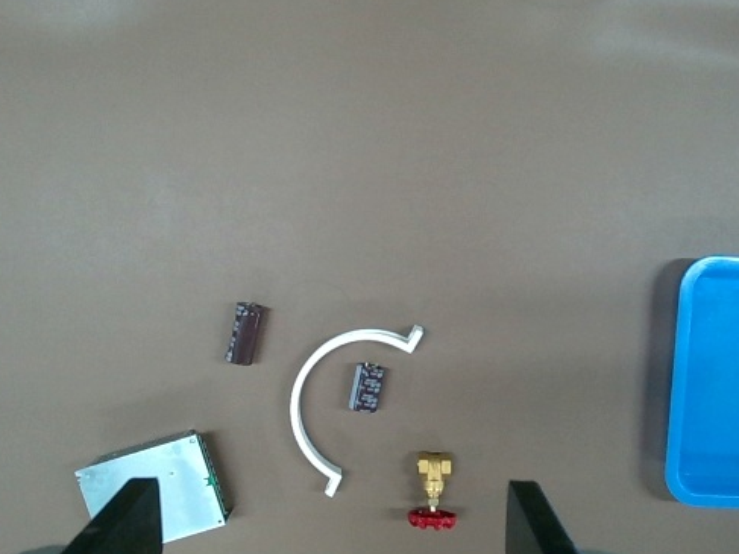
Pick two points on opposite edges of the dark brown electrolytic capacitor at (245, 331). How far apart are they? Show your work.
Actual size ≈ 6.3 cm
Edges: (237, 363), (253, 302)
Apparent size = √((253 - 237)² + (363 - 302)²) = 63 px
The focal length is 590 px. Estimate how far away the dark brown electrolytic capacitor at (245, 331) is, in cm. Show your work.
Distance = focal length · actual size / apparent size = 590 · 6.3 / 63 = 59.0 cm
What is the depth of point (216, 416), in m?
0.626
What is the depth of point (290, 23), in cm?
60.8
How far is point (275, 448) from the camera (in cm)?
62.9
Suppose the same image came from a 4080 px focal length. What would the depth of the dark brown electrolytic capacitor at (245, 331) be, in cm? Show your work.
Distance = focal length · actual size / apparent size = 4080 · 6.3 / 63 = 408.0 cm
